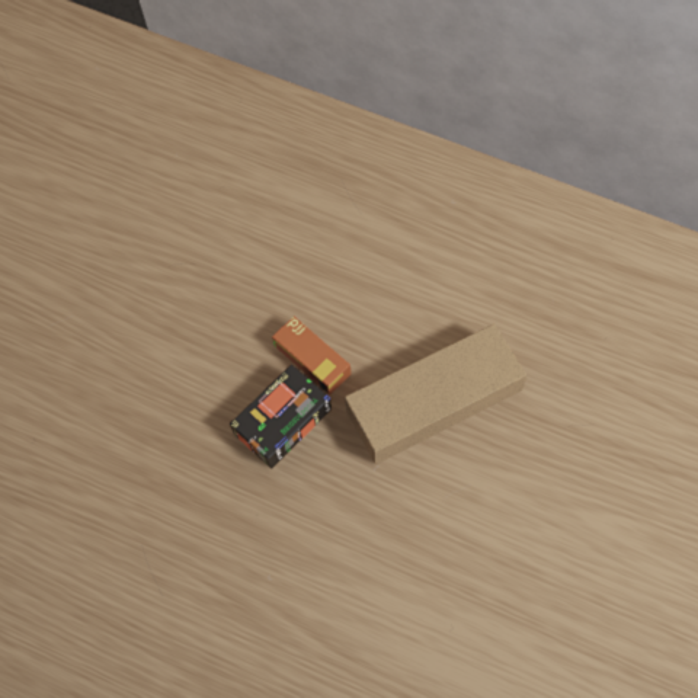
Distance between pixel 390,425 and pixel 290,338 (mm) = 113
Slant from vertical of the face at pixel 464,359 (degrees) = 90
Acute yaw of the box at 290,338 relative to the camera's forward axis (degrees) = 41
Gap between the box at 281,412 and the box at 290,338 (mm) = 7
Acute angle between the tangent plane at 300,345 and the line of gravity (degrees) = 90
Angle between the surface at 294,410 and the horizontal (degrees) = 0
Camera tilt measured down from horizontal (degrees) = 66
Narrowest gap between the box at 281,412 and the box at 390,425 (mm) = 12
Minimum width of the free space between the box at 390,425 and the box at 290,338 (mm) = 19
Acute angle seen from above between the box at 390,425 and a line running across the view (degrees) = 27
